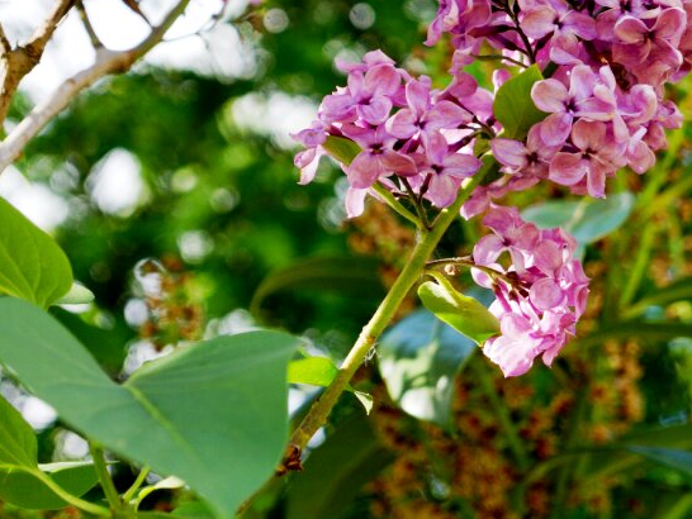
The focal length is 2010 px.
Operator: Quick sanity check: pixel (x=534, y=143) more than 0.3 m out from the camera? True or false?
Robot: True
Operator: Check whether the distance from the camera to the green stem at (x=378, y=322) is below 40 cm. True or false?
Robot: False
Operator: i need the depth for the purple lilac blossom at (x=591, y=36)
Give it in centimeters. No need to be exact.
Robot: About 54 cm
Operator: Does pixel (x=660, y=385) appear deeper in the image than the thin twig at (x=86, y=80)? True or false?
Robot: True
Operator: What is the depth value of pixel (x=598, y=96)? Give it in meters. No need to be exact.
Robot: About 0.52 m
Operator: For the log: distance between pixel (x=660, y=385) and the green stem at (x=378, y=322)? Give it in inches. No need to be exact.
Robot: About 27 in
